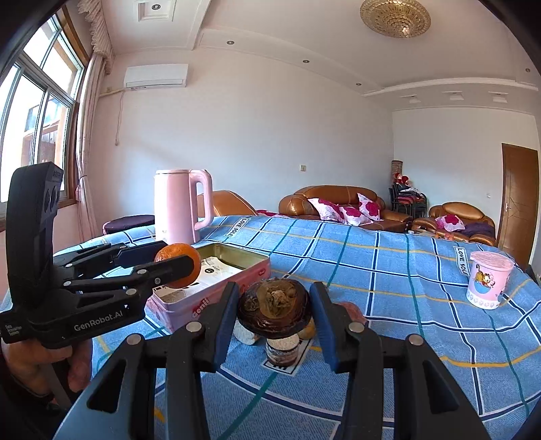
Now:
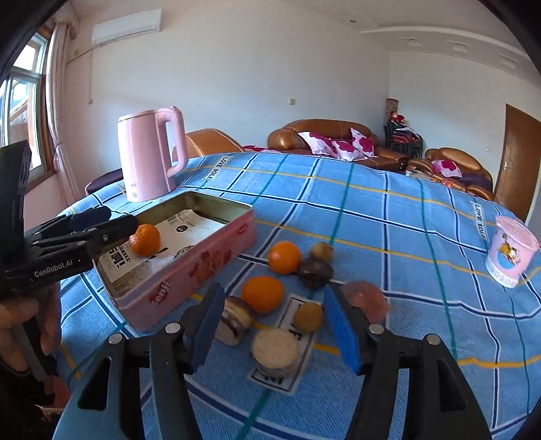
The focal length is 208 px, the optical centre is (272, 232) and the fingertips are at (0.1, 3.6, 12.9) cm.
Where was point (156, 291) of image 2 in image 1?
[198, 305]
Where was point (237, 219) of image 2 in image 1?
[257, 264]
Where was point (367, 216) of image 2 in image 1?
[359, 267]
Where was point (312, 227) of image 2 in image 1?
[314, 275]
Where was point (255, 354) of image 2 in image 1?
[267, 349]
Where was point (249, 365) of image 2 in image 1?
[263, 357]
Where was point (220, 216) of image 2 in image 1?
[240, 264]
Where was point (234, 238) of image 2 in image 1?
[256, 277]
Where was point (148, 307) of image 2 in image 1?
[190, 316]
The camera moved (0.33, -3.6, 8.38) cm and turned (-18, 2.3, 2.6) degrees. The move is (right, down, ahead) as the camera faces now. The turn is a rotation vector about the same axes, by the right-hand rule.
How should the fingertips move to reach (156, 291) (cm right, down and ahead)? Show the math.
Same point in image 1: (198, 305)
Lens distortion: large, but it has little effect on this depth
With the camera's turn undone = (198, 305) rotated by (18, -2.3, -2.6) degrees = (195, 241)
Shift in y = 241 - 291 = -50 px
Pixels from centre = 241 - 232 = 9 px
Depth = (focal length * move down - pixels from centre * move ahead) / shift = (208 * (-3.6) - 9 * 8.38) / (-50) = (-748.8 - 75.42) / (-50) = -824.22 / (-50) = 16.5 cm
Right of the camera ~ -10.8 cm
Down from the camera ~ 5.4 cm
Offset = (right, down, depth) - fingertips = (-10.8, 5.4, 16.5) - (0.1, 3.6, 12.9) = (-10.9, 1.8, 3.6) cm
If I closed now, would that point be between the fingertips? no
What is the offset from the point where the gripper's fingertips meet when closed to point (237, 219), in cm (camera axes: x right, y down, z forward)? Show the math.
Same point in image 1: (257, 264)
Lens distortion: small
With the camera's turn undone = (257, 264) rotated by (18, -2.3, -2.6) degrees = (248, 199)
Shift in y = 199 - 219 = -20 px
Pixels from centre = 199 - 232 = -33 px
Depth = (focal length * move down - pixels from centre * move ahead) / shift = (208 * (-3.6) - (-33) * 8.38) / (-20) = (-748.8 - (-276.54)) / (-20) = -472.26 / (-20) = 23.6 cm
Right of the camera ~ -4.1 cm
Down from the camera ~ -1.6 cm
Offset = (right, down, depth) - fingertips = (-4.1, -1.6, 23.6) - (0.1, 3.6, 12.9) = (-4.2, -5.2, 10.7) cm
If I closed now, would that point be between the fingertips? no
